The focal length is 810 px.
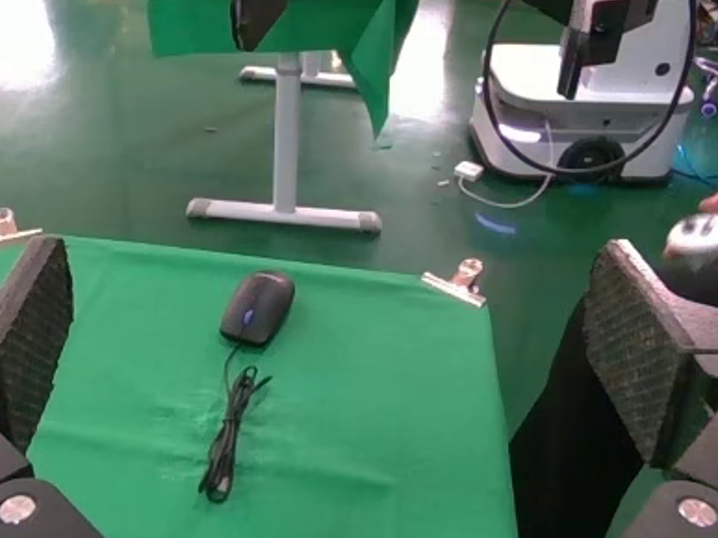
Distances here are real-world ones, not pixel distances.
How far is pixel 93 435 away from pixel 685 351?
0.66 m

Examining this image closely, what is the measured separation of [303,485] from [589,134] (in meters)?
2.00

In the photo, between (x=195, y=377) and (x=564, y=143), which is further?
(x=564, y=143)

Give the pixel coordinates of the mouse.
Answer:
(258, 307)

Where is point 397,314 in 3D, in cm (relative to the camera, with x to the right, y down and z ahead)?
(3.9, 4.8, 88.2)

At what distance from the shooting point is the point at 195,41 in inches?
70.28

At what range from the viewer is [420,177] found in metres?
2.54

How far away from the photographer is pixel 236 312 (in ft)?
2.72

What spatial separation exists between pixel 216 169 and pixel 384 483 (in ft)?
6.34

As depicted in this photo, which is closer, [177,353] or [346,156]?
[177,353]

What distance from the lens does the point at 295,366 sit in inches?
31.60

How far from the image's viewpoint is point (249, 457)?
27.88 inches

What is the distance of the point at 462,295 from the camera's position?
3.027 ft

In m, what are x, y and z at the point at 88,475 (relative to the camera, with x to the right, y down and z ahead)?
(-0.229, 0.174, 0.670)

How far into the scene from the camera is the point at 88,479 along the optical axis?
2.190 ft

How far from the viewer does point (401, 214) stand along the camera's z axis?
2.36 metres

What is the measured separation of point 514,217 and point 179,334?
1716 mm

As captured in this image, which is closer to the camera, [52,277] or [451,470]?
[52,277]
